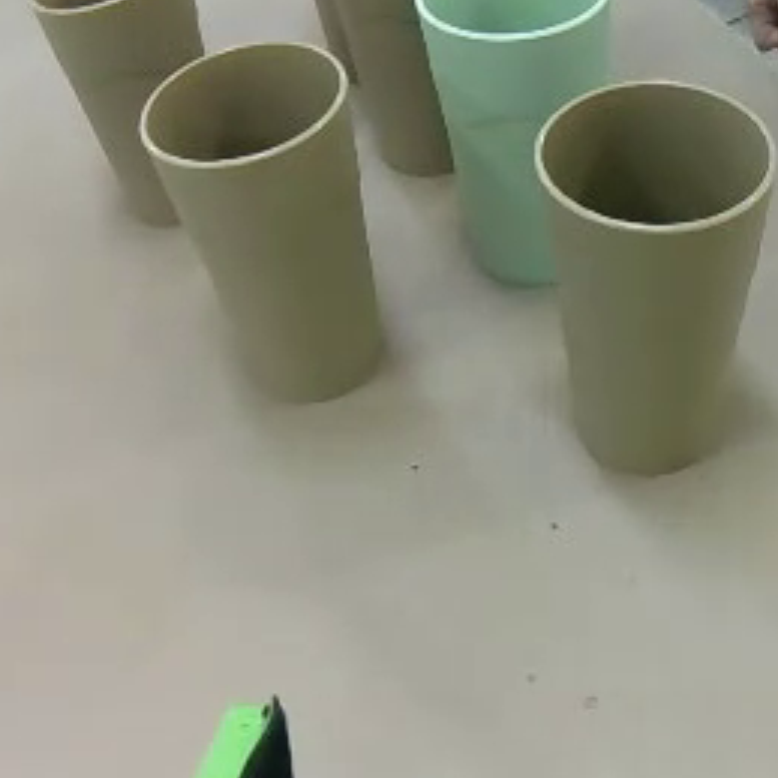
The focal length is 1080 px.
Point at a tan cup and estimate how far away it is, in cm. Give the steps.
Location: (304, 316)
Edges: (192, 235), (362, 211)
Apparent span = sqrt((362 - 192)^2 + (235 - 211)^2) = 172 px
True span ≈ 7.4 cm
Depth = focal length * true span / apparent span = 1080 * 7.4 / 172 = 46.5 cm
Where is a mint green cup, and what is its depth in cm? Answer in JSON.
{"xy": [506, 82], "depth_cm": 45.2}
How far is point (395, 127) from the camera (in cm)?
60.9
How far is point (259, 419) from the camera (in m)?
0.523
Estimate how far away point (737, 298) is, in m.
0.401
